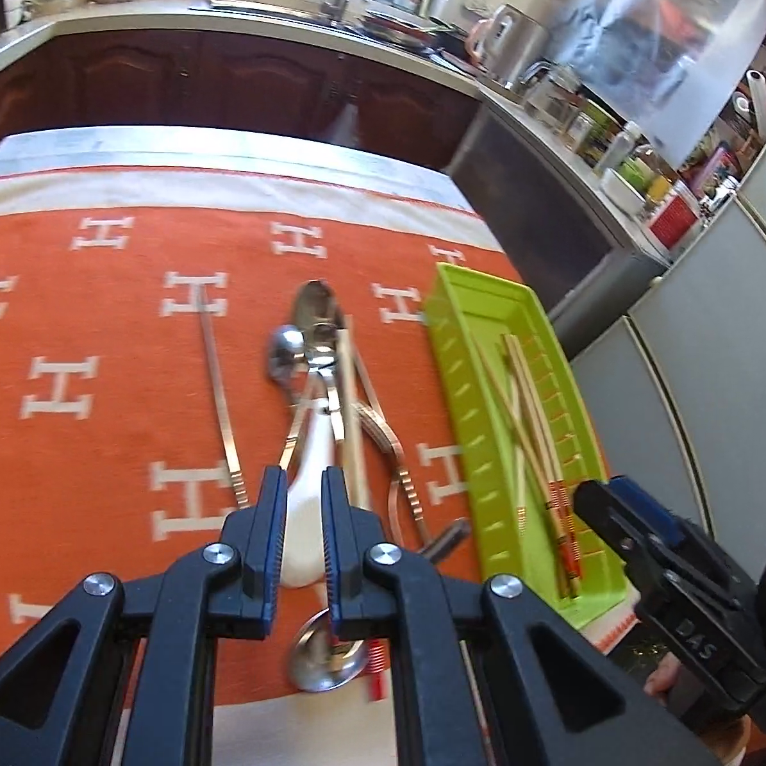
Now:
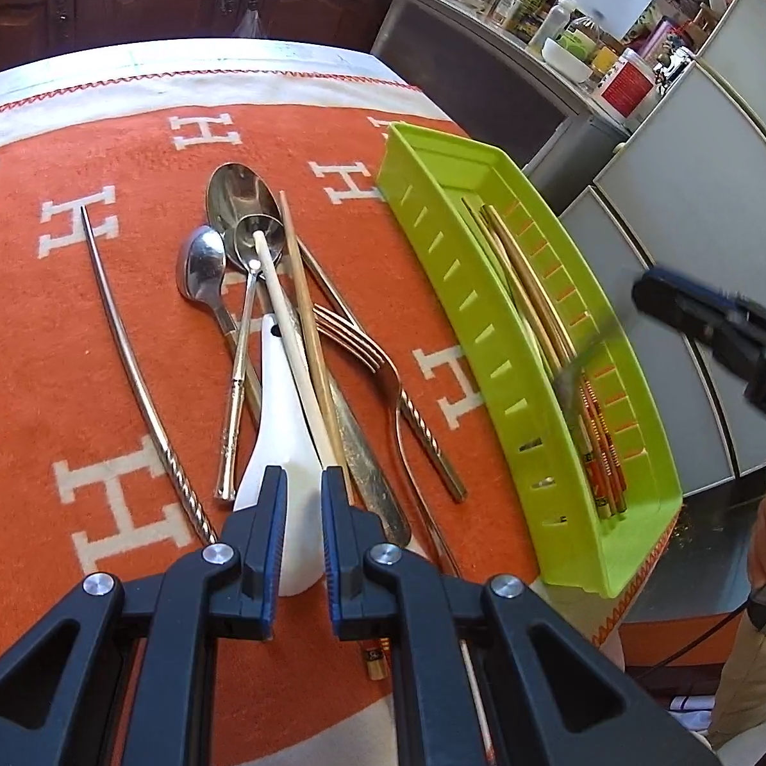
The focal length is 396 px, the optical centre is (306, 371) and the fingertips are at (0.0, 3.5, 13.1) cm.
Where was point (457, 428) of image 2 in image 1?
[439, 504]
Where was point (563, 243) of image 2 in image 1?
[562, 374]
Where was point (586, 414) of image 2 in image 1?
[553, 514]
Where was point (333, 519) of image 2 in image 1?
[333, 517]
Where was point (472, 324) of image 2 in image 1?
[469, 431]
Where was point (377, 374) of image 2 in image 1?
[387, 456]
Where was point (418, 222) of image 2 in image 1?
[447, 347]
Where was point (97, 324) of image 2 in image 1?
[200, 377]
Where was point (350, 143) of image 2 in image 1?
[409, 269]
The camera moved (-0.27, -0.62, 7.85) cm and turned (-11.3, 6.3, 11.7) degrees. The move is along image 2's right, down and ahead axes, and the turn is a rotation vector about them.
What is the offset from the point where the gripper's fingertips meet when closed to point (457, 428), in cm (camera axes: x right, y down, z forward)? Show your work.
Same point in image 1: (439, 504)
Lens distortion: too large to triangulate
Depth by eye ≈ 18.9 cm
Right of the camera ≈ 7.6 cm
Down from the camera ≈ 2.9 cm
From the fingertips = (right, down, depth) - fingertips = (7.6, 2.9, 18.9) - (0.0, 3.5, 13.1) = (7.6, -0.6, 5.8) cm
Between the fingers? no
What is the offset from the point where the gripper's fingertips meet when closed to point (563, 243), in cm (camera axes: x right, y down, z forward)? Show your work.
Same point in image 1: (562, 374)
Lens distortion: too large to triangulate
Depth by eye ≈ 23.3 cm
Right of the camera ≈ 18.7 cm
Down from the camera ≈ -9.3 cm
From the fingertips = (right, down, depth) - fingertips = (18.7, -9.3, 23.3) - (0.0, 3.5, 13.1) = (18.7, -12.8, 10.2) cm
Between the fingers? no
